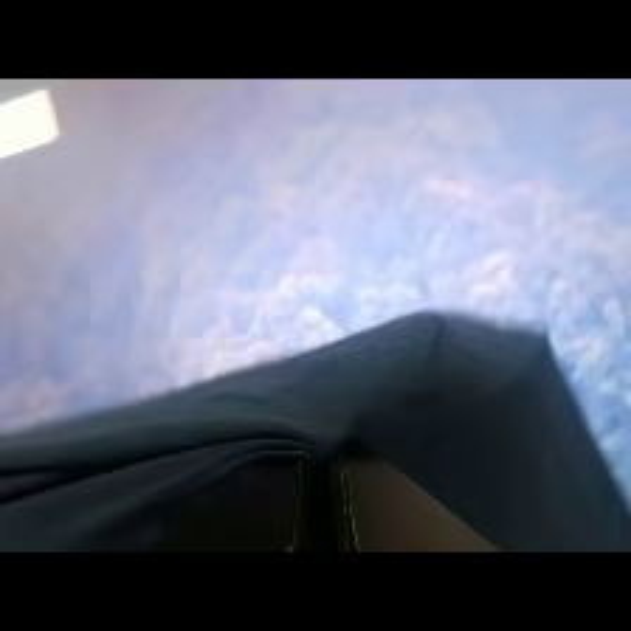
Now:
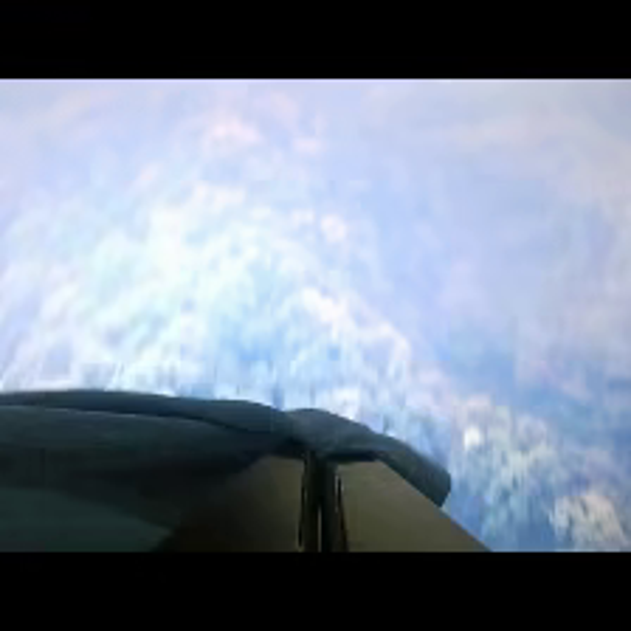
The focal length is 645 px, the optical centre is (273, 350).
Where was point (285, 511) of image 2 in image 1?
on the gripper
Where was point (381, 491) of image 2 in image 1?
on the gripper
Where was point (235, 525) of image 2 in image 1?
on the gripper
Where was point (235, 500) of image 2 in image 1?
on the gripper
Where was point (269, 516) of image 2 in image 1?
on the gripper
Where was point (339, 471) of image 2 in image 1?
on the gripper
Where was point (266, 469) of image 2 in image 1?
on the gripper
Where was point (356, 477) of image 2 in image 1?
on the gripper
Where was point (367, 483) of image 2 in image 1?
on the gripper
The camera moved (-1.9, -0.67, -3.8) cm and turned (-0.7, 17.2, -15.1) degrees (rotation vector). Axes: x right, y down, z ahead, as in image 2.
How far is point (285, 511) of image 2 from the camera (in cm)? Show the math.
In image 1: it moves with the camera, so can't triangulate
Depth by eye ≈ 11.5 cm
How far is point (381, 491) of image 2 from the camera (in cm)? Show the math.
In image 1: it moves with the camera, so can't triangulate
Depth by eye ≈ 12.4 cm
